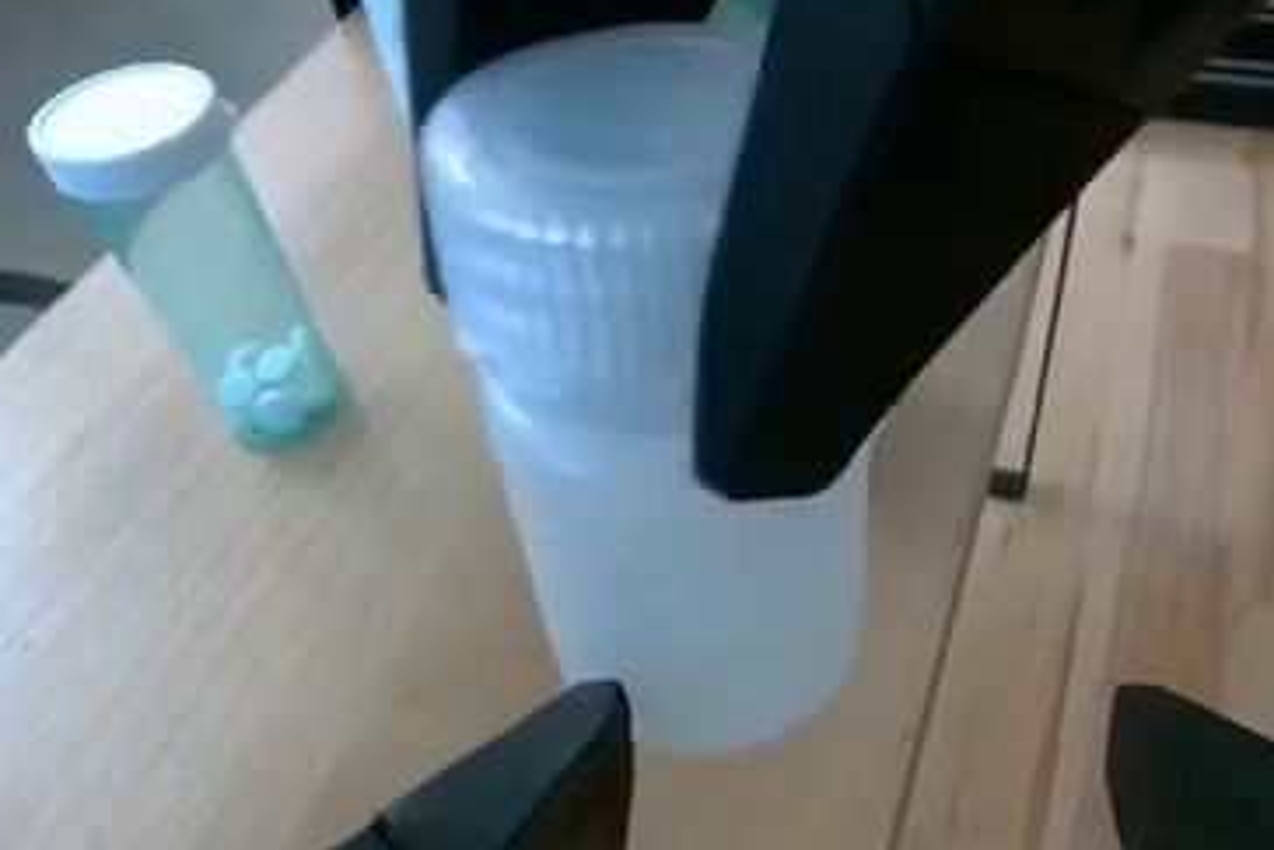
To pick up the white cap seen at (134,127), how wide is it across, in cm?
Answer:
2.6 cm
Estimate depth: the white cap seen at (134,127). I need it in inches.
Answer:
It's 6.4 in away.
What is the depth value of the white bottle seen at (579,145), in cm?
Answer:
Its depth is about 8.7 cm.
